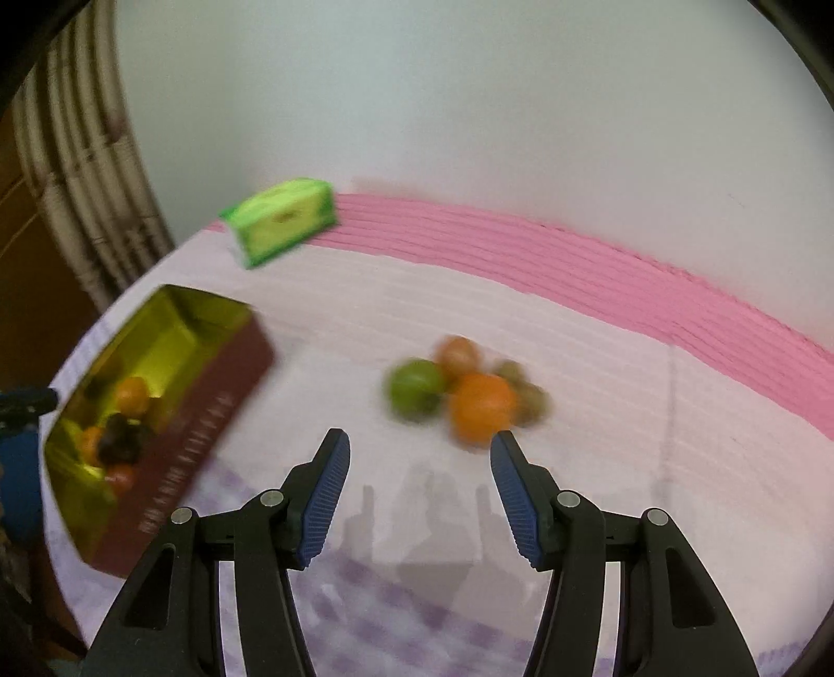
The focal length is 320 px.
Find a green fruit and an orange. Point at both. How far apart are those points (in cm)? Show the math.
Green fruit: at (415, 386), depth ≈ 18.3 cm
Orange: at (485, 403), depth ≈ 17.1 cm
Gap in the image plane ≈ 3.9 cm
Depth gap = 18.3 - 17.1 = 1.2 cm
Total distance = √(gap in the image plane² + depth gap²) = √(3.9² + 1.2²) = 4.1 cm
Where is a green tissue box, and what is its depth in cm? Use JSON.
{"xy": [285, 215], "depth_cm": 32.4}
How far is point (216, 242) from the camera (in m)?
0.409
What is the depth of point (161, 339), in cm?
26.5
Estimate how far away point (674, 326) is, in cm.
23.6
